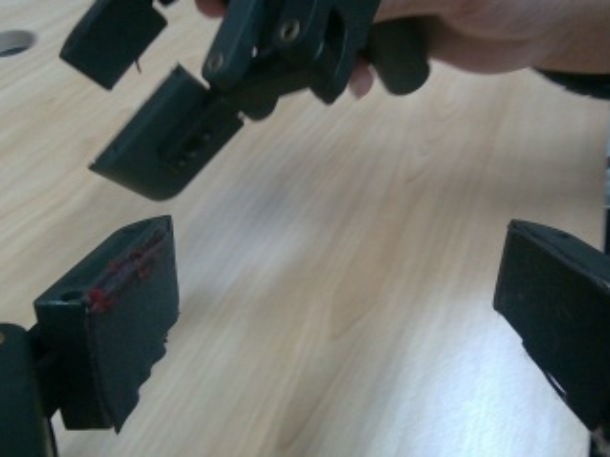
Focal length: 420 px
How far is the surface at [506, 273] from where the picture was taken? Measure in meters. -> I'd say 0.098m.
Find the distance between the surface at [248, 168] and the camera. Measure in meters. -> Around 0.291m.
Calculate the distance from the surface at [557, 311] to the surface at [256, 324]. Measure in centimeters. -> It comes to 16.2cm.
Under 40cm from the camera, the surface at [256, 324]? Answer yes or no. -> Yes.
